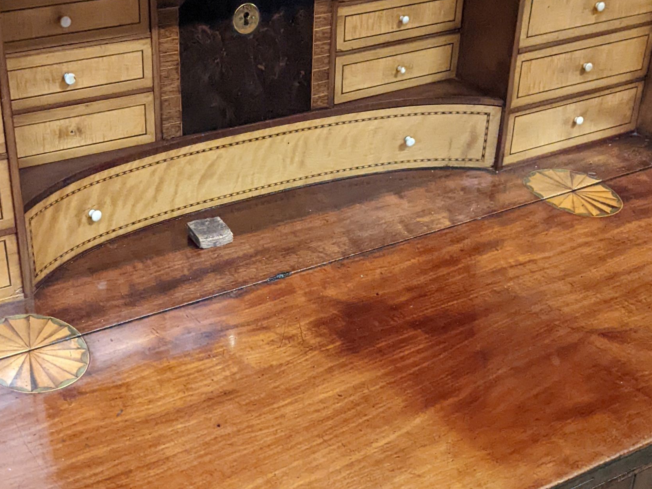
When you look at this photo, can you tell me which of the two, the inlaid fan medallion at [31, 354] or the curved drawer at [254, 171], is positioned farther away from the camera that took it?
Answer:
The curved drawer
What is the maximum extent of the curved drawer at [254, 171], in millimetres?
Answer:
Around 464 millimetres
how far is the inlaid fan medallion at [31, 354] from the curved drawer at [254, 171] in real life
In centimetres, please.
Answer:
Around 32.3 centimetres
